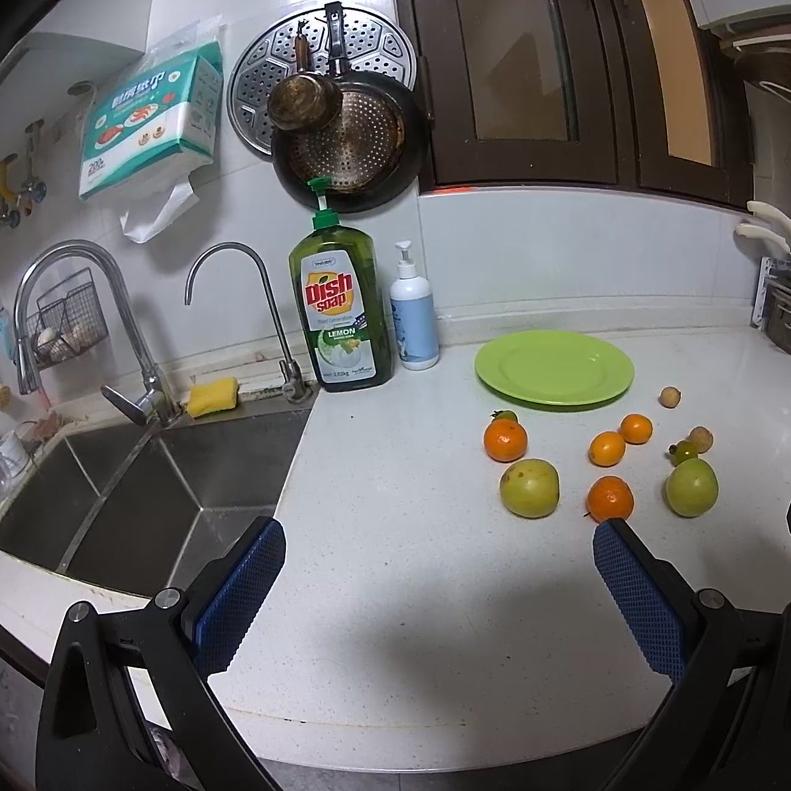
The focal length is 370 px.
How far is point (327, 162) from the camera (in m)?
0.416
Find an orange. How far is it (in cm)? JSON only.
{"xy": [611, 498], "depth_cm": 26.6}
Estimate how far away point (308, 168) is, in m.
0.417
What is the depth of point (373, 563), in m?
0.281
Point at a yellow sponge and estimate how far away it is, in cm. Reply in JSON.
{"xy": [212, 397], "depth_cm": 54.2}
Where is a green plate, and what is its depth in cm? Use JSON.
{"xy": [540, 366], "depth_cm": 51.3}
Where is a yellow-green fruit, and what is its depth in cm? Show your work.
Position in the image: (529, 484)
Edge pixels: (499, 488), (558, 488)
Apparent size = 558 - 499 = 59 px
Real size: about 4.8 cm
Depth = focal length * real size / apparent size = 370 * 4.8 / 59 = 30.1 cm
